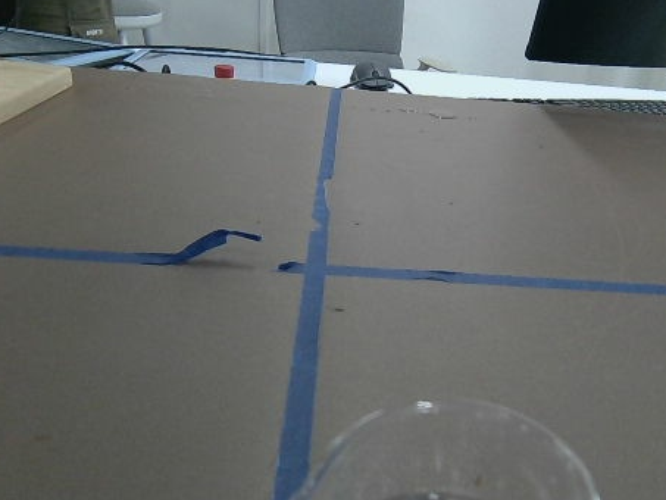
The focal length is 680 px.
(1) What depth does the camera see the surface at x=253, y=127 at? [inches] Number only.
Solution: 21.5
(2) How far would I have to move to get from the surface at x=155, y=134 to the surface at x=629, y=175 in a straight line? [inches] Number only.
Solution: 14.1
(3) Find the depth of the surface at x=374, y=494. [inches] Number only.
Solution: 7.9
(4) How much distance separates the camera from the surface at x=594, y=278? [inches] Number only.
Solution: 13.5
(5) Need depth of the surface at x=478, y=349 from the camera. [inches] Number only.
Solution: 10.9
